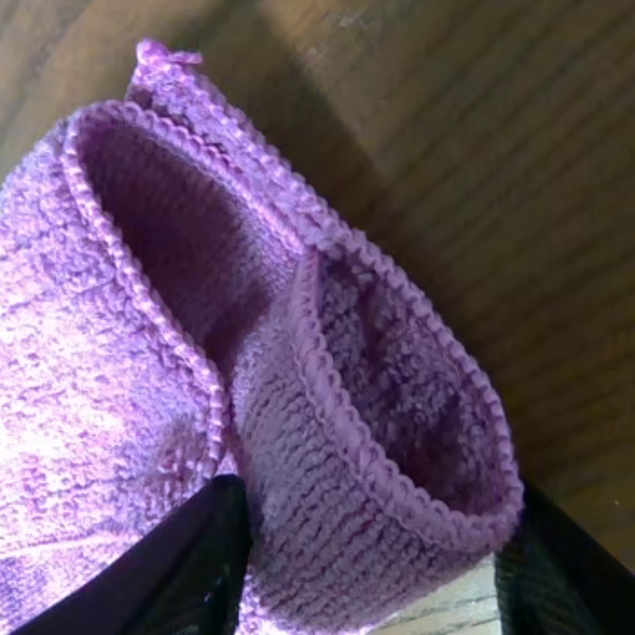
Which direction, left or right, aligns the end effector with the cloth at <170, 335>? left
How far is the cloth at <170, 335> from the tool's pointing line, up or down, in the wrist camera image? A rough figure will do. up 0.03 m
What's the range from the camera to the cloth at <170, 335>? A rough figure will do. ~0.10 m
